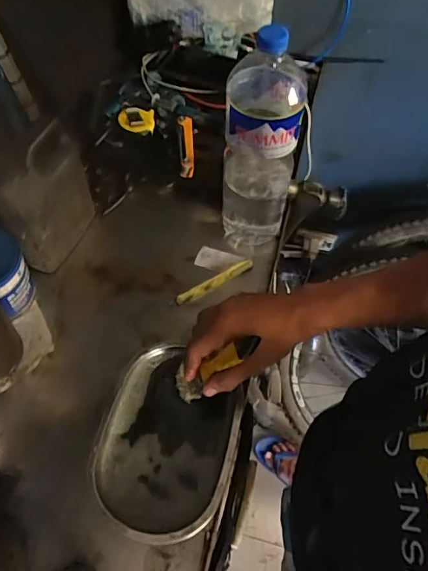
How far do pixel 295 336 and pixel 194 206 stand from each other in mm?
322

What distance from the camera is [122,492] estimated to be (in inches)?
19.79

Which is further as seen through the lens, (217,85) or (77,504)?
(217,85)

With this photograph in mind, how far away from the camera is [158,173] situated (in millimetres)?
717

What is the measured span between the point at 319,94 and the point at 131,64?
0.375 meters

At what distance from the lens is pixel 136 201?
2.386 ft

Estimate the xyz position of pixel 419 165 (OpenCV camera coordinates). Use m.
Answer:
(0.466, -0.271, 1.024)

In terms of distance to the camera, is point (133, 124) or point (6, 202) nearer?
point (6, 202)

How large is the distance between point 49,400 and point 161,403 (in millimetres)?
147

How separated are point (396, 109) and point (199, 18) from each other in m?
0.434

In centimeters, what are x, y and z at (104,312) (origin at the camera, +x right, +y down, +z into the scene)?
(-15.5, 3.8, 64.0)

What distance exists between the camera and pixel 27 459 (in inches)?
21.32

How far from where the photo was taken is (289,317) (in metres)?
0.475

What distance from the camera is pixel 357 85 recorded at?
2.908ft

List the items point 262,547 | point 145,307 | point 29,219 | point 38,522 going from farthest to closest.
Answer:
point 262,547 > point 145,307 > point 29,219 > point 38,522

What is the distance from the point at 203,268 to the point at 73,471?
31.7cm

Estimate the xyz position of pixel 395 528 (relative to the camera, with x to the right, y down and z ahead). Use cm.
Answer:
(16.5, 22.2, 41.7)

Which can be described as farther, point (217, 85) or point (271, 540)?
point (271, 540)

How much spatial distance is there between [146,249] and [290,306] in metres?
0.289

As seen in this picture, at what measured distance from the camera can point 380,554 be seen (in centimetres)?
41.1

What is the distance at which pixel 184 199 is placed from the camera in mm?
717

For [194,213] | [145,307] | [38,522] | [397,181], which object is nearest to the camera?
[38,522]

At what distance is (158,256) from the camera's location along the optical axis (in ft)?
2.242
